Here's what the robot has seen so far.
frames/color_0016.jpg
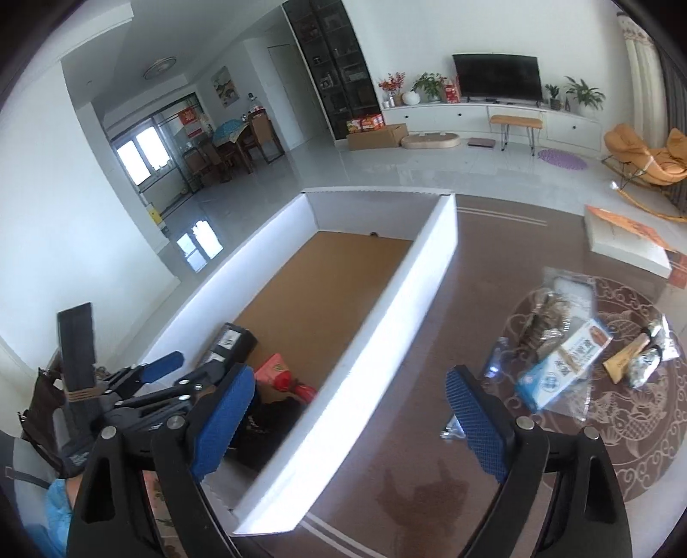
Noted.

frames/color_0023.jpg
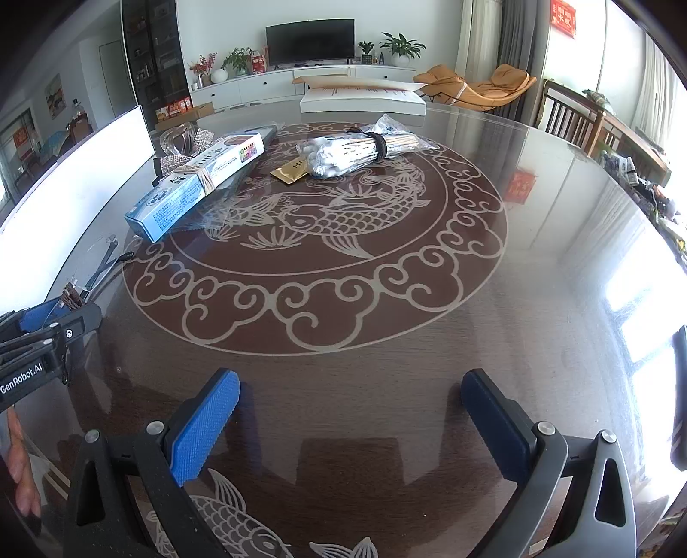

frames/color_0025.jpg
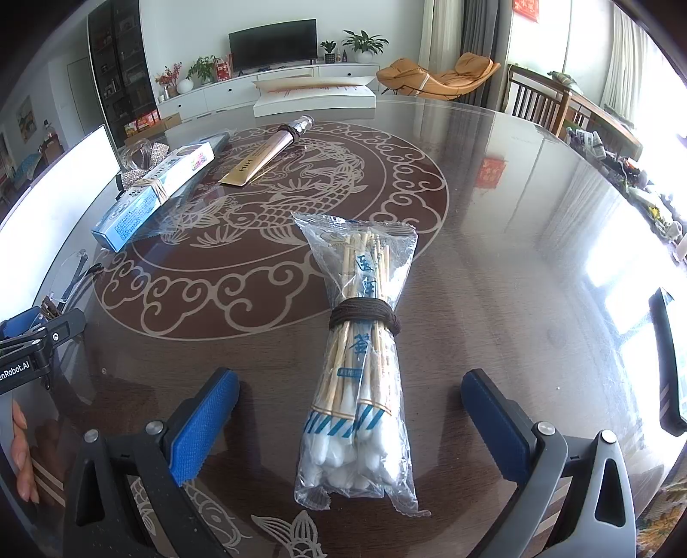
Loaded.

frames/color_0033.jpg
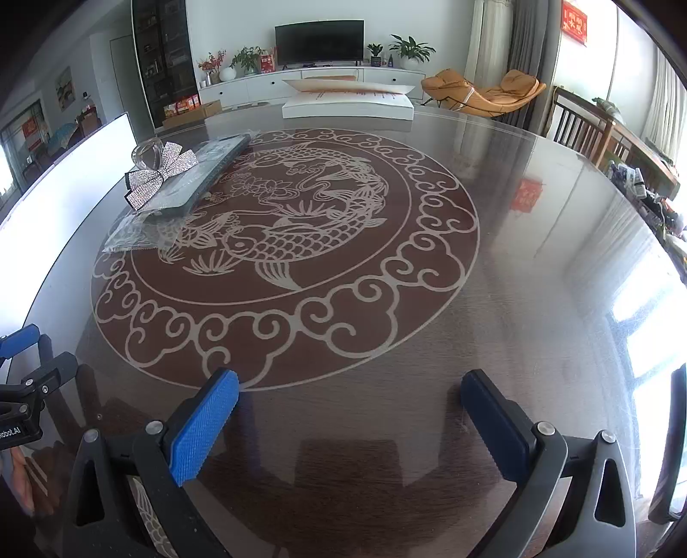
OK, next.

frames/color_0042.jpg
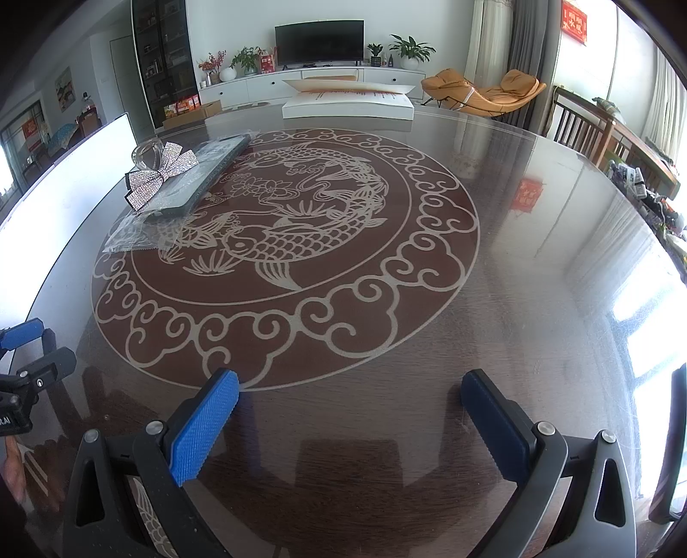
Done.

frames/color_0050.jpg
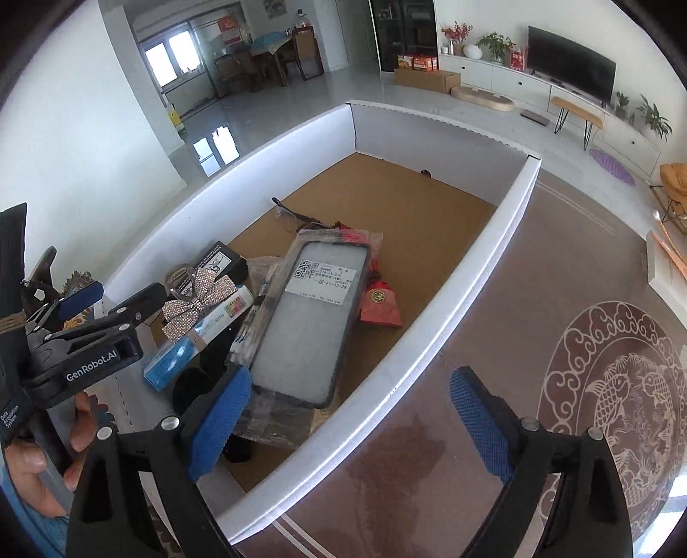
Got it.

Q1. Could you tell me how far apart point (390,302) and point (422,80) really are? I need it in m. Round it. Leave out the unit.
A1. 2.8

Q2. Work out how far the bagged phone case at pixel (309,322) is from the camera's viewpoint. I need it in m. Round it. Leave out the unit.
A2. 0.2

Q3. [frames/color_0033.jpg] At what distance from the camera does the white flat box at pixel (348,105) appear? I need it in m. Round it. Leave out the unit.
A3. 0.3

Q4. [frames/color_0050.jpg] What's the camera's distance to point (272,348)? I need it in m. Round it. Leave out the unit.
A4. 0.2

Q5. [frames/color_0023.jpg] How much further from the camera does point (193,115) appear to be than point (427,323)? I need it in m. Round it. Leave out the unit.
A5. 1.8

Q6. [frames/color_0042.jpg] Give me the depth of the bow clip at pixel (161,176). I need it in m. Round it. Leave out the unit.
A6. 0.2

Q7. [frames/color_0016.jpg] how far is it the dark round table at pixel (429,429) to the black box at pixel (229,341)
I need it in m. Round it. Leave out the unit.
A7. 0.3

